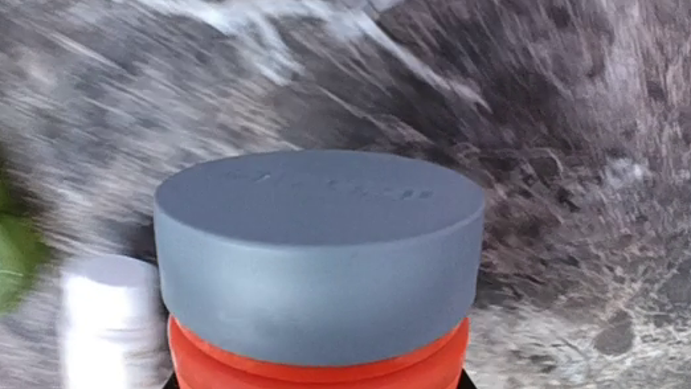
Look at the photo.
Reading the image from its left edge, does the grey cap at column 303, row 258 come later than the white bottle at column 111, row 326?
yes

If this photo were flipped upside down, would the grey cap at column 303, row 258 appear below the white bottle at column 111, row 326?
yes

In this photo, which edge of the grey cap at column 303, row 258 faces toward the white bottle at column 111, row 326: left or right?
left

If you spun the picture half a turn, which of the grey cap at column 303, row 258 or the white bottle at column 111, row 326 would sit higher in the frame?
the white bottle

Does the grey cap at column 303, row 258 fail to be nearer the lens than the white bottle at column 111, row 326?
no

